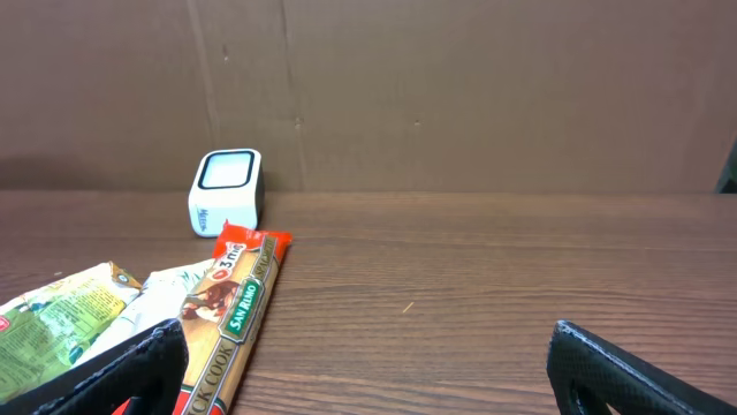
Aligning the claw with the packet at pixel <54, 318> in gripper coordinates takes 23.5 centimetres to the left and 12.2 centimetres down.
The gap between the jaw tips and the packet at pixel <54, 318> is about 30.2 centimetres.
